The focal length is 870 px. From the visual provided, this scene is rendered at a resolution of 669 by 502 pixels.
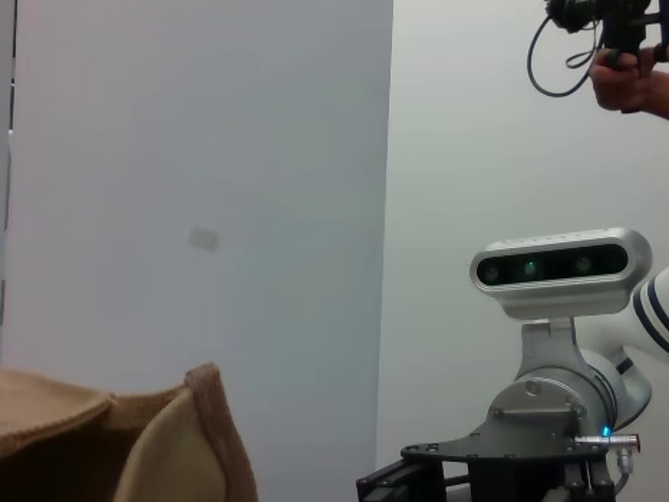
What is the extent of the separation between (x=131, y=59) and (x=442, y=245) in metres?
1.423

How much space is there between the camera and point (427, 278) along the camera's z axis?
90.37 inches

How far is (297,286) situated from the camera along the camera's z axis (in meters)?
1.016

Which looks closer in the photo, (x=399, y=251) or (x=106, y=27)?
(x=106, y=27)

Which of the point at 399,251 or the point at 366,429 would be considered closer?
the point at 366,429

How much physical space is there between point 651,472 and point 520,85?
3.522ft

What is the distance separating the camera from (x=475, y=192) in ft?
7.398

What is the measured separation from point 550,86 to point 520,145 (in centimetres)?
16.0

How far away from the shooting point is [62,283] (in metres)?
0.953

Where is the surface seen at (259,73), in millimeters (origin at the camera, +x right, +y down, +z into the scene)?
(-87, -204, 1000)

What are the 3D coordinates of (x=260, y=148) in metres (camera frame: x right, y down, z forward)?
(-0.085, -0.119, 1.002)

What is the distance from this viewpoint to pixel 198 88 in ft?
3.229

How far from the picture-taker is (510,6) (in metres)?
2.220

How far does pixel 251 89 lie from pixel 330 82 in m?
0.094

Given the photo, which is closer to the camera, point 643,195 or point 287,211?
point 287,211

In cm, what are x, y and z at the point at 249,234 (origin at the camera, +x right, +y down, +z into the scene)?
(-9.8, -1.9, 100.1)

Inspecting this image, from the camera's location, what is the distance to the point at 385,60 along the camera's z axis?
1038 mm

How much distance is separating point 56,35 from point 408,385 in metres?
1.578

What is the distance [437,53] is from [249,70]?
1.362 m

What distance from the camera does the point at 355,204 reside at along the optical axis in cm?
103.1

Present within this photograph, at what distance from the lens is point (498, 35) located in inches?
87.79
